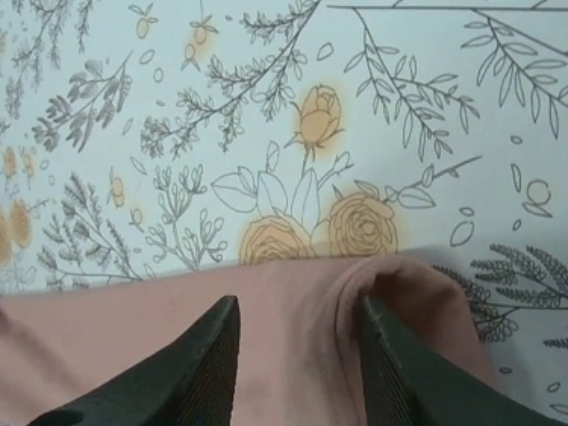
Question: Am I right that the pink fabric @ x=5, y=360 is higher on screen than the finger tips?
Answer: no

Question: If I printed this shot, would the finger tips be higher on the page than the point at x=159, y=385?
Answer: yes

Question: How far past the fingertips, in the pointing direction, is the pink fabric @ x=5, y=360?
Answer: 4.0 in

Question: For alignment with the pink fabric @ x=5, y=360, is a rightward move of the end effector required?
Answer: no

